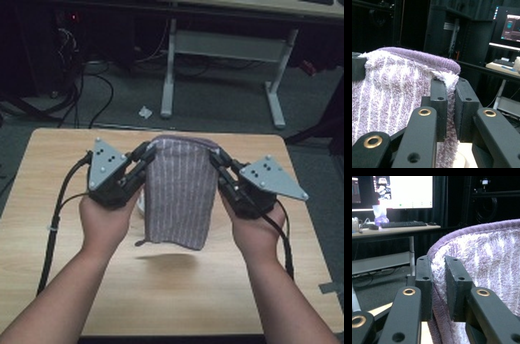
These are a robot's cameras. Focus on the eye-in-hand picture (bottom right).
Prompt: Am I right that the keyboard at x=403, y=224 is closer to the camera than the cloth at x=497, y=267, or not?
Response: No

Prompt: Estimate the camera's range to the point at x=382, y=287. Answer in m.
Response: About 1.749 m

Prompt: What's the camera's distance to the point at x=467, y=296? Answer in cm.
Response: About 7.6 cm

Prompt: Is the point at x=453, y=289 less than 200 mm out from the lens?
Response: Yes

